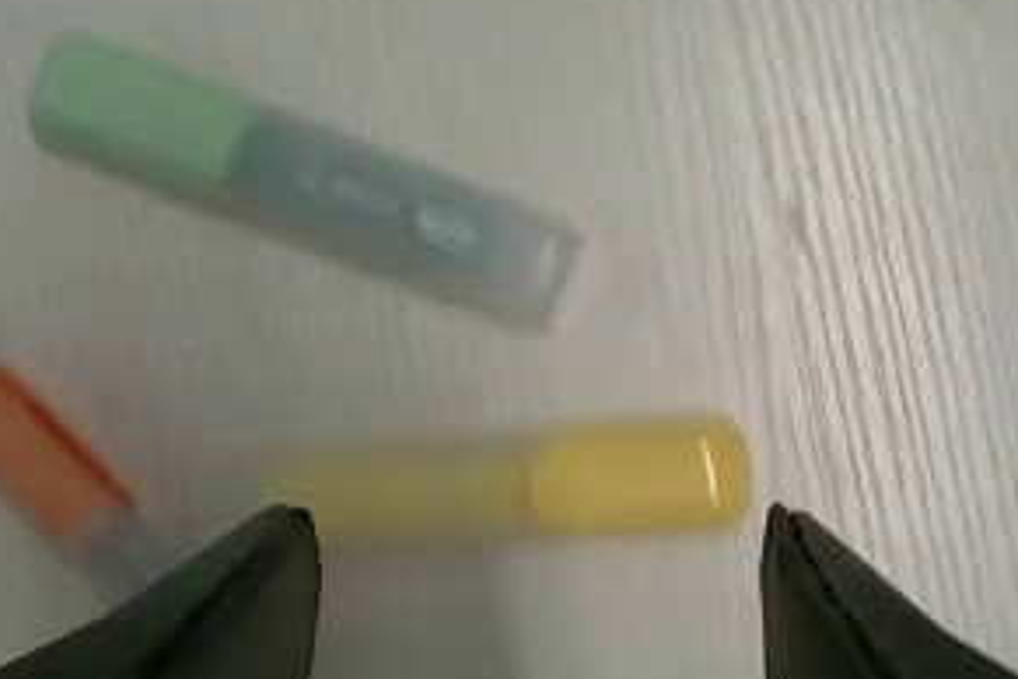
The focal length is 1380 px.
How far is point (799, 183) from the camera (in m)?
0.293
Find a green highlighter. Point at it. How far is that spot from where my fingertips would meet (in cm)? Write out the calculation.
Where the fingertips would meet: at (537, 541), depth ≈ 14.9 cm
Green highlighter: at (124, 113), depth ≈ 27.8 cm
Ahead = object depth - fingertip depth = 27.8 - 14.9 = 12.9 cm
Right of the fingertips ≈ -8.9 cm
Down from the fingertips ≈ -7.2 cm
Total distance = √(ahead² + right² + down²) = √(12.9² + (-8.9)² + (-7.2)²) = 17.2 cm
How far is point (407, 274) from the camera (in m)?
0.286
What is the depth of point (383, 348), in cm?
29.2
